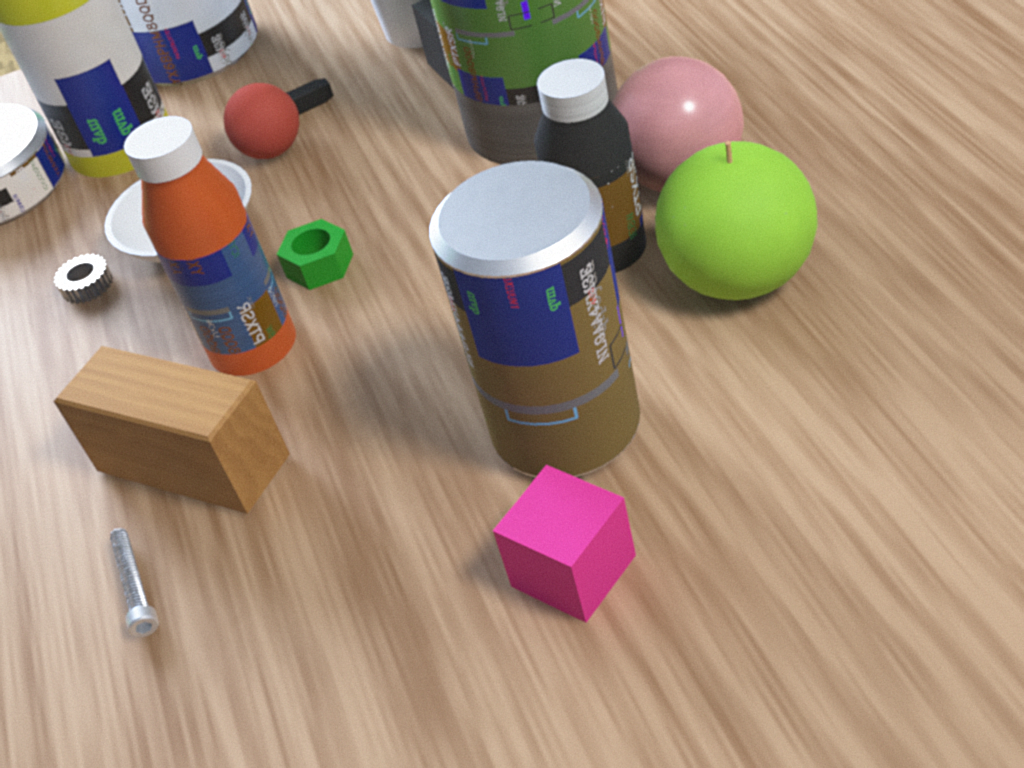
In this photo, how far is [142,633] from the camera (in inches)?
21.63

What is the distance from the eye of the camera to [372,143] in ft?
2.530

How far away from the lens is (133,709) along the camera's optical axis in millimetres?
528

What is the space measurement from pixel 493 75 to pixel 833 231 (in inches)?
7.44

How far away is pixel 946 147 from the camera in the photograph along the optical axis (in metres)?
0.671

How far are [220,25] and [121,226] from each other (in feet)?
0.574

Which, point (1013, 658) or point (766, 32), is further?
point (766, 32)

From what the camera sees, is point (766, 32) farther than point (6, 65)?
No

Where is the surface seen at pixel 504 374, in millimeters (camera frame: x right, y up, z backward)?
(-3, 4, -523)

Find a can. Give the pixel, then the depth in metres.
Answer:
(539,315), 0.497 metres

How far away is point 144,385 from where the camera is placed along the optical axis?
1.915 ft

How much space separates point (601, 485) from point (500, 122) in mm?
237

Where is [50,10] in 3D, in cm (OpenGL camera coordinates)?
(-24.8, 20.1, -72.4)

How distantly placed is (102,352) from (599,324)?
0.772 feet

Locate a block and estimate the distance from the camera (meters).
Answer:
[174, 427], 0.561 meters

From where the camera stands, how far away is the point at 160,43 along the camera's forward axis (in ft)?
2.724

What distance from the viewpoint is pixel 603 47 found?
704 mm

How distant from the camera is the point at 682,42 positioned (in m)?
0.782
